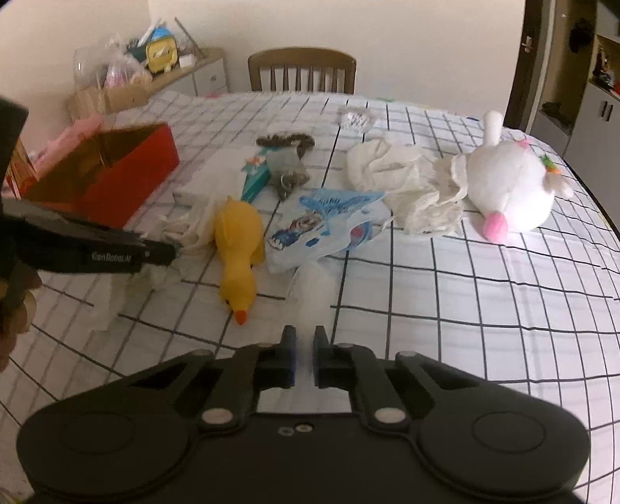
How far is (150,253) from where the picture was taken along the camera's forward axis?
0.17 m

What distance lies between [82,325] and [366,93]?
1.26 meters

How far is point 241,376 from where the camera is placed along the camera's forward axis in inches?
2.87

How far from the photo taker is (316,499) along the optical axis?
0.03m

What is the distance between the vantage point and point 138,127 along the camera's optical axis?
13.49 inches

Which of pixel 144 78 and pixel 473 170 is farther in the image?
pixel 144 78

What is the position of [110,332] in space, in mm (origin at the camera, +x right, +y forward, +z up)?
(-162, 190, -64)

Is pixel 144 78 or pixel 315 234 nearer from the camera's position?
pixel 315 234

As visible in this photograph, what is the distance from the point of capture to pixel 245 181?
28.7 cm

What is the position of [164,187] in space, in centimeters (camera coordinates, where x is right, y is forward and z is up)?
(-18.2, 32.7, 8.2)

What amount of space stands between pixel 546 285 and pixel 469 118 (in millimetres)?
423

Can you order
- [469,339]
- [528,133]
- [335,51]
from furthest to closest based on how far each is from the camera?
[528,133], [335,51], [469,339]

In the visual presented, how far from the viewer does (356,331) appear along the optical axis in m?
0.19

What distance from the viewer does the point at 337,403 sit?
0.16m

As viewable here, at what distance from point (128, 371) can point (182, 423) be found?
0.551ft

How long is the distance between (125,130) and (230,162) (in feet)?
0.68

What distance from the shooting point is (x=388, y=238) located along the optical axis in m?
0.26

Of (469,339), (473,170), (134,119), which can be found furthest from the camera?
(134,119)

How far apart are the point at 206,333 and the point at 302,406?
86 mm

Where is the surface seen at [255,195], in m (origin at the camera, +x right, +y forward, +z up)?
(-0.056, 0.295, 0.058)

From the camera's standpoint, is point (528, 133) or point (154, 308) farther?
point (528, 133)

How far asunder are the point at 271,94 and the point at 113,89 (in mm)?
482

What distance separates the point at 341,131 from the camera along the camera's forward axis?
1.348 ft
